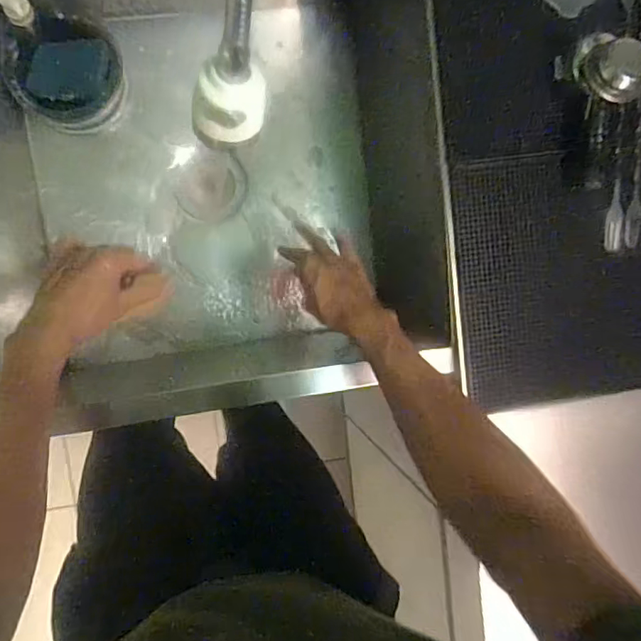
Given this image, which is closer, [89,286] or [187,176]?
[89,286]

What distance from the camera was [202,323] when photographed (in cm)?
82.6

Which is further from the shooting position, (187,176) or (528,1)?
(187,176)

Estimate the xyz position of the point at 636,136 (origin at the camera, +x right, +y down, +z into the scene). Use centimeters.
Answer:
(35.9, -21.4, 65.4)

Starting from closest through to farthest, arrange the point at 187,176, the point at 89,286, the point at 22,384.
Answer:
the point at 22,384, the point at 89,286, the point at 187,176

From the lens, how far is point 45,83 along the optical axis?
68.0 cm

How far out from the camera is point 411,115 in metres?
0.803

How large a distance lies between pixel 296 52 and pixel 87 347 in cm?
55.6

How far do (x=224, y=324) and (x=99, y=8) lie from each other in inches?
18.98

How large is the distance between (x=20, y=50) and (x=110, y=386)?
1.570 ft

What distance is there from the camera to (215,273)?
824 mm

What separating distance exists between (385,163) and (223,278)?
31.2cm

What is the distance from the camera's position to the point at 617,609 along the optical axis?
0.334 metres

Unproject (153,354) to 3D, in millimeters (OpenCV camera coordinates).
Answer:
(-267, 52, 811)

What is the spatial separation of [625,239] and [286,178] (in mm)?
459

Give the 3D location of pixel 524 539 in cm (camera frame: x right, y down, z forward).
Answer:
(13.9, 15.3, 39.1)

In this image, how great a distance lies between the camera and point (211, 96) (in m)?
0.330

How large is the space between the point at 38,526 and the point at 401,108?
715 millimetres

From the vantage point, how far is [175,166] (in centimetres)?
79.4

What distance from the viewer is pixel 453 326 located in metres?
0.652

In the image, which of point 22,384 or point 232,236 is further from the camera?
point 232,236

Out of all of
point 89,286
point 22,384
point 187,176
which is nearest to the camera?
point 22,384

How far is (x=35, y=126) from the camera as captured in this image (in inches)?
28.59
